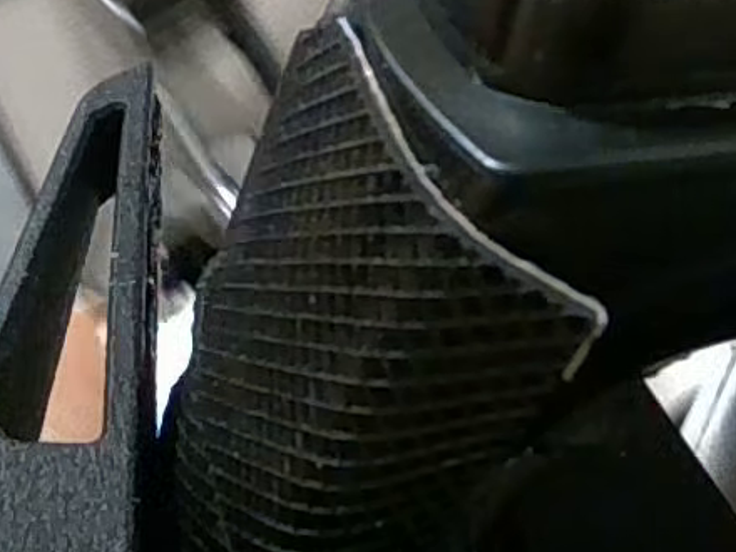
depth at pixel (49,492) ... 75 mm
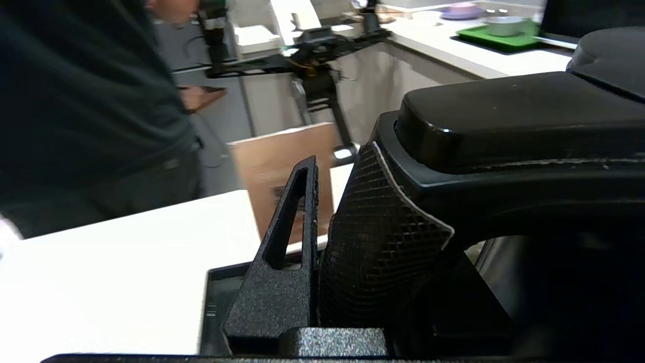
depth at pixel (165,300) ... 370 mm
